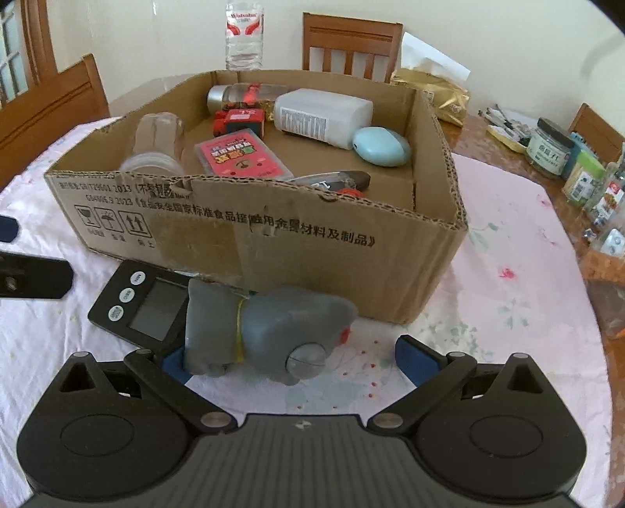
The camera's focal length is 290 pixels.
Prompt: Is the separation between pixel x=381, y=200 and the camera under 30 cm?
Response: yes

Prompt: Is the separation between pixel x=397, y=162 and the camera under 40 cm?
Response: yes

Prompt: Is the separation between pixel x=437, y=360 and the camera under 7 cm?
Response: no

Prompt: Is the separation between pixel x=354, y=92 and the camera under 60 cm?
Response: yes

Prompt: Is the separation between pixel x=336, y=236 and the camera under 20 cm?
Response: yes

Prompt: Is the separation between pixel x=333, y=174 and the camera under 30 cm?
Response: yes

